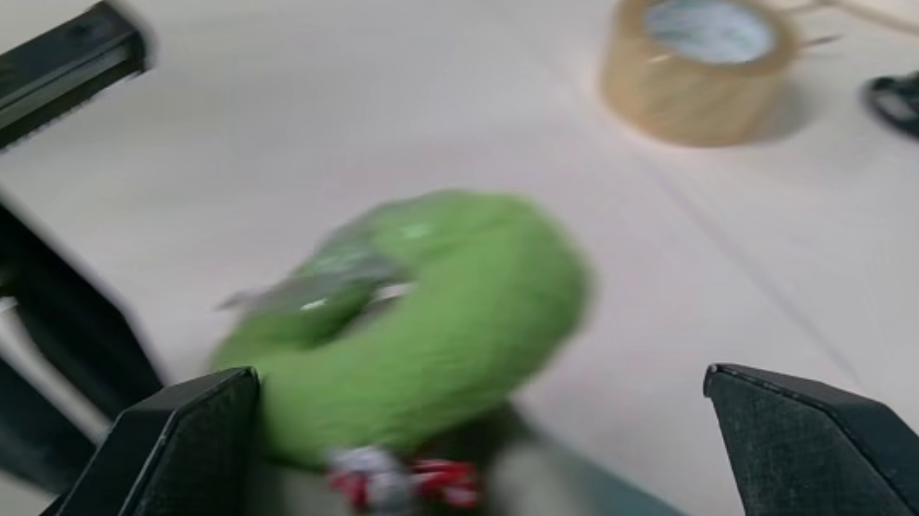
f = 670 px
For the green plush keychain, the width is 0.053 m.
